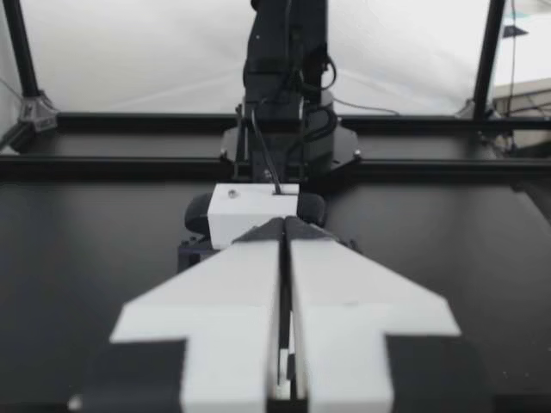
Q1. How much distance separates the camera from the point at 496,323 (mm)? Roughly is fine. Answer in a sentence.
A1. The point at 496,323 lies at roughly 512 millimetres from the camera.

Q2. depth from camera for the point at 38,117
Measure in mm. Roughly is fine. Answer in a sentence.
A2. The z-distance from the camera to the point at 38,117 is 910 millimetres.

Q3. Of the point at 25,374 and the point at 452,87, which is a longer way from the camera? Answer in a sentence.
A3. Ranking the point at 25,374 and the point at 452,87 by depth, the farther comes out as the point at 452,87.

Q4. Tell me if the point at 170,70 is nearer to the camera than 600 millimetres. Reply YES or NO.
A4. NO.

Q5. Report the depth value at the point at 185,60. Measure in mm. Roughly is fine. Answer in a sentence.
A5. From the lens, the point at 185,60 is about 968 millimetres away.

